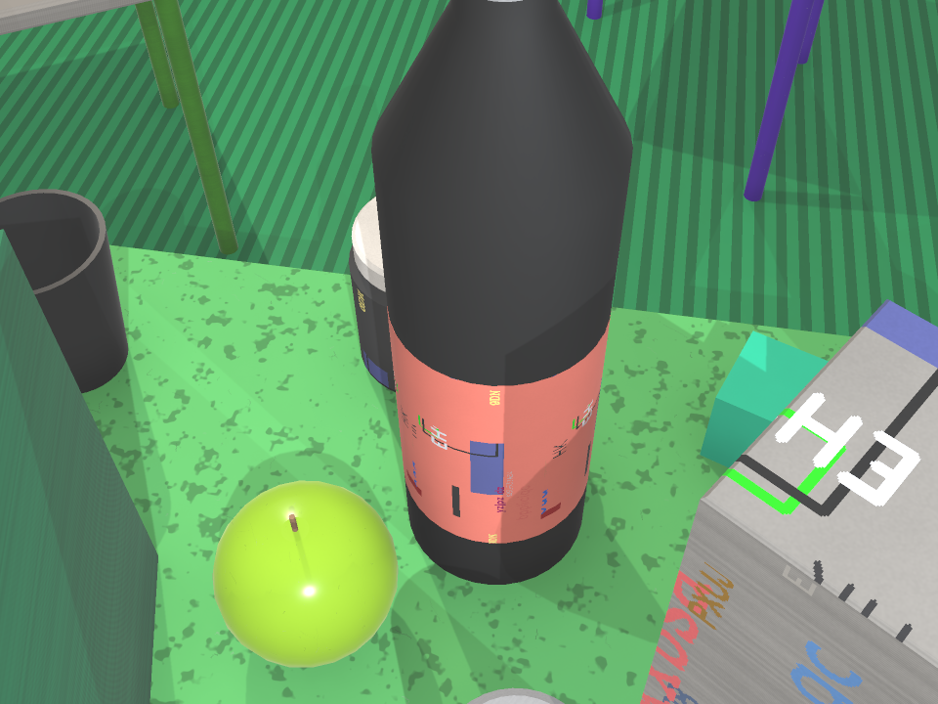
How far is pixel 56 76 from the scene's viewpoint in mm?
1886

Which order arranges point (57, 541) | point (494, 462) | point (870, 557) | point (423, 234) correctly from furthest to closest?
point (494, 462) > point (57, 541) > point (423, 234) > point (870, 557)

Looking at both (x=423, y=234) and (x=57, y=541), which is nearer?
(x=423, y=234)

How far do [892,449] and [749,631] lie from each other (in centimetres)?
4.0

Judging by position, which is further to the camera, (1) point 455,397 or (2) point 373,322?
(2) point 373,322

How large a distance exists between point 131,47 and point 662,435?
1.656 m

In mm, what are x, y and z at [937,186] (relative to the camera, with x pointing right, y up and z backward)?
(734, 260, -1682)

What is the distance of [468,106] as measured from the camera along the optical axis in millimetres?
321

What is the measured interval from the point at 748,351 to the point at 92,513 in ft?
1.044

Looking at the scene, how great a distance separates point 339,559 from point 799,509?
0.297 m

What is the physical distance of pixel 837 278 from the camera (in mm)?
1559

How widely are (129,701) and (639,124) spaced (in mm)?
1500

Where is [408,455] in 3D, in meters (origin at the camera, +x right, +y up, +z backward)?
(-0.026, -0.045, -0.470)

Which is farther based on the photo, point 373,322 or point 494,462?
point 373,322

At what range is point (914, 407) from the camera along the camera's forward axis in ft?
0.613

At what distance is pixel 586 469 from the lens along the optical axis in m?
0.483

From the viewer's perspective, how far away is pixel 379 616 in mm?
461

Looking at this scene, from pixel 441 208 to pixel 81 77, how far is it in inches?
68.60

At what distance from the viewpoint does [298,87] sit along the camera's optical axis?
1.859 metres

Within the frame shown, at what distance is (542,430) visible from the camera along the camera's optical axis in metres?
0.421

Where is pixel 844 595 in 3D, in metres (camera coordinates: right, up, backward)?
(0.058, -0.037, -0.164)

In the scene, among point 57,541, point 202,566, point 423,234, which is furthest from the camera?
point 202,566

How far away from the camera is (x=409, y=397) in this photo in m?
0.429
